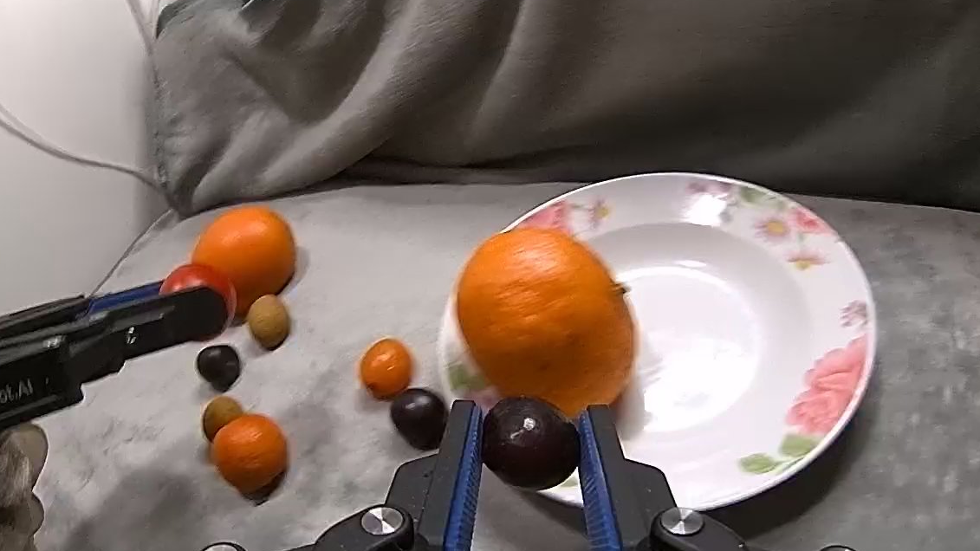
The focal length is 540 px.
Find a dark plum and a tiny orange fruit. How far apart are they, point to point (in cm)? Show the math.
Dark plum: pixel (530, 442), depth ≈ 11.3 cm
Tiny orange fruit: pixel (385, 365), depth ≈ 23.5 cm
Offset across the image ≈ 6.5 cm
Depth offset = 23.5 - 11.3 = 12.2 cm
Total distance = sqrt(offset across the image^2 + depth offset^2) = sqrt(6.5^2 + 12.2^2) = 13.8 cm
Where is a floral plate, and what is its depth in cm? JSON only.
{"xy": [736, 344], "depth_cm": 21.1}
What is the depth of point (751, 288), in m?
0.23
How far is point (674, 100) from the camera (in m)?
0.28
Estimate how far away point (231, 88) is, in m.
0.40
